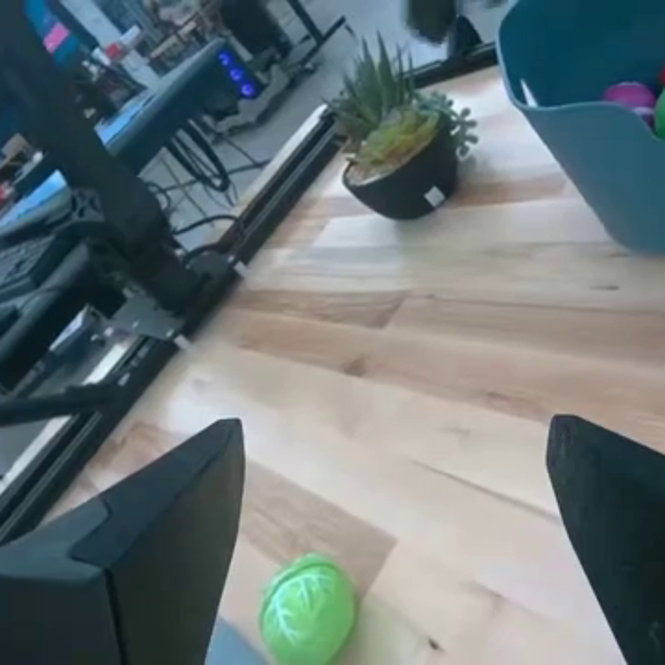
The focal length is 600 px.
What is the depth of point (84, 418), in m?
0.643
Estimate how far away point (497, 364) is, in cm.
35.9
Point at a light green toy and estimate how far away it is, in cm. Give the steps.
Pixel: (307, 608)
Edges: (261, 609), (355, 609)
Apparent size = 355 - 261 = 94 px
Real size ≈ 4.6 cm
Depth = focal length * real size / apparent size = 600 * 4.6 / 94 = 29.4 cm
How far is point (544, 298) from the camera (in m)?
0.373
